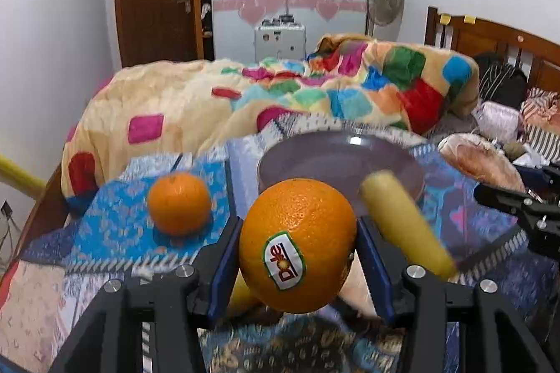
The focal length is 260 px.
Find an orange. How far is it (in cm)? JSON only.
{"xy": [299, 229], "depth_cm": 9.5}
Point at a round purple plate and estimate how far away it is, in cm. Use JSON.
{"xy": [338, 159], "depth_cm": 33.6}
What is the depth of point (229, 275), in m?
0.085
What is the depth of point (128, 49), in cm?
202.4
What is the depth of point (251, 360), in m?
0.128
